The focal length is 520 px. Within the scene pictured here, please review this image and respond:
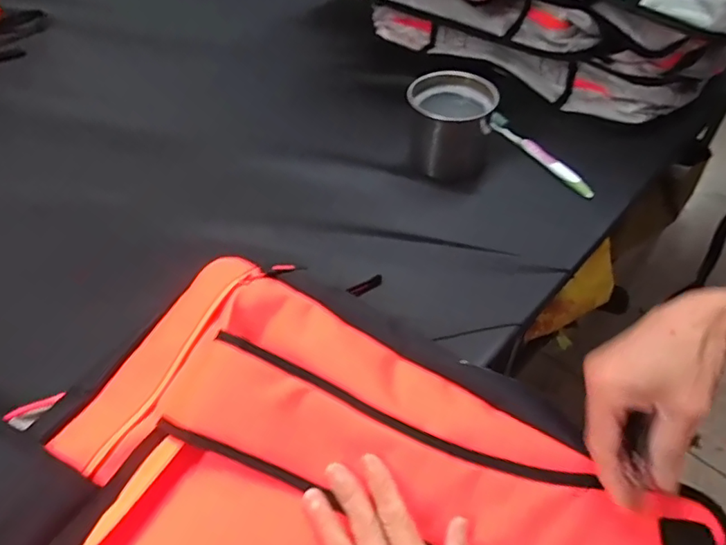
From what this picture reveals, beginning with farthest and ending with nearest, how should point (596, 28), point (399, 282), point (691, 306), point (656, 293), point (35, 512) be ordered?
point (656, 293), point (596, 28), point (399, 282), point (35, 512), point (691, 306)

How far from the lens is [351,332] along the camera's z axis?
457 mm

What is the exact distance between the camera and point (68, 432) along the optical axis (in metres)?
0.401

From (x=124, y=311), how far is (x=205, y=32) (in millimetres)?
535

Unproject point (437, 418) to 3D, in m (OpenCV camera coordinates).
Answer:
(0.058, 0.112, 0.407)

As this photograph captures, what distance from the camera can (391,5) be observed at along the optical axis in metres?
0.812

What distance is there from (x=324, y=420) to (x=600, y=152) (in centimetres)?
51.8

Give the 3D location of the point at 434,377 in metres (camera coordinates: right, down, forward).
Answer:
(0.060, 0.087, 0.439)

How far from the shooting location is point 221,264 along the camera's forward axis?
476mm

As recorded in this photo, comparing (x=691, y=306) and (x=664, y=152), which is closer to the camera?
(x=691, y=306)

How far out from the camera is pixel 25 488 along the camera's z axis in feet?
1.250

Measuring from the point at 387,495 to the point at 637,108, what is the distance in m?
0.585

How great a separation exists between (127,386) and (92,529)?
0.324 feet

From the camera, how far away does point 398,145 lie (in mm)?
654

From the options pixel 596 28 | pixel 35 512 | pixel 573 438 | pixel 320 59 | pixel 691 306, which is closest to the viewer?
pixel 691 306

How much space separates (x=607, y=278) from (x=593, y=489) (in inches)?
21.22

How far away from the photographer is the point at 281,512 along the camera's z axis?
1.250 feet

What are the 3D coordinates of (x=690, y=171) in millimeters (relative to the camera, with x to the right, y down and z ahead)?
(642, -198, 985)

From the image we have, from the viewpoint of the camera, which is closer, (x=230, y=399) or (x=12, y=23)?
(x=230, y=399)

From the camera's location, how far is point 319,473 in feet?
1.293

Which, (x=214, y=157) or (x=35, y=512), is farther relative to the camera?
(x=214, y=157)

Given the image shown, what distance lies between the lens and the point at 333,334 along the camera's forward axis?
45.1 cm

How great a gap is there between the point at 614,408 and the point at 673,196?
837 mm
